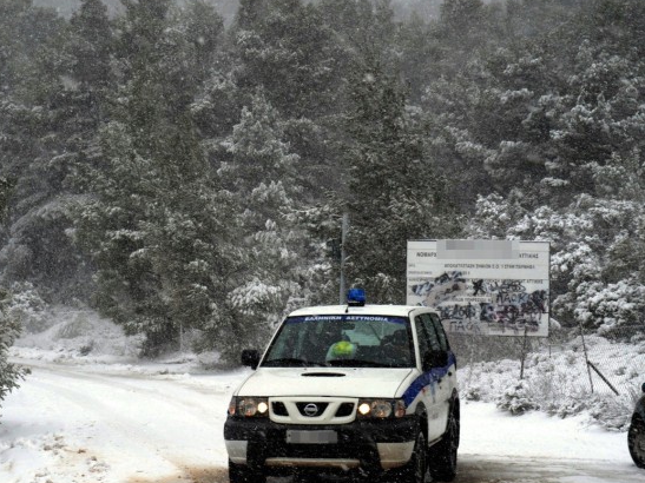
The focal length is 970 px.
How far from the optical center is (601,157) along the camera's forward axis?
1762 inches

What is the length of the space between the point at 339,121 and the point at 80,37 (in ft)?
58.5

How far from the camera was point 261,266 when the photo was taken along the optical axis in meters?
33.7

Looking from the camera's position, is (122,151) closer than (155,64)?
Yes

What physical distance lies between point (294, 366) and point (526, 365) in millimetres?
13767

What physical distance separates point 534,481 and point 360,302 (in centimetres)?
274

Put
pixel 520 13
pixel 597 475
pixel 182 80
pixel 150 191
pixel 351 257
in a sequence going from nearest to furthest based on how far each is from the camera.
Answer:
pixel 597 475
pixel 351 257
pixel 150 191
pixel 182 80
pixel 520 13

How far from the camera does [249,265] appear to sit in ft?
110

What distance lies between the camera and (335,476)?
9096 millimetres

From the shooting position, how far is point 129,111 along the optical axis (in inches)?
1580

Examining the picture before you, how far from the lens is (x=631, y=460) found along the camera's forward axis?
41.8 ft

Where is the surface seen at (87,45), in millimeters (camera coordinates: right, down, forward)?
(-13230, -11071, 54455)

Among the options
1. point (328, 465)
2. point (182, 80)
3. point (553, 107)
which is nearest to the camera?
point (328, 465)

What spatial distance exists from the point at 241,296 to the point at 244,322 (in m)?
1.14

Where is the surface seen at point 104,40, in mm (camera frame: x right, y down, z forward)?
(-12483, -11504, 55323)

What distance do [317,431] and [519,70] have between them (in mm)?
40607

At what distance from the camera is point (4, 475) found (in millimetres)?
11620

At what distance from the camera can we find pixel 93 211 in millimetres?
40183

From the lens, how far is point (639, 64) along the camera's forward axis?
4806 centimetres

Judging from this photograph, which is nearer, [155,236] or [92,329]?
[155,236]

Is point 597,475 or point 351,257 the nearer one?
point 597,475

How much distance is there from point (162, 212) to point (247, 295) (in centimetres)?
476

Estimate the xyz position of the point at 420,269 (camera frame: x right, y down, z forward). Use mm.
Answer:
(2322, 663, 23336)
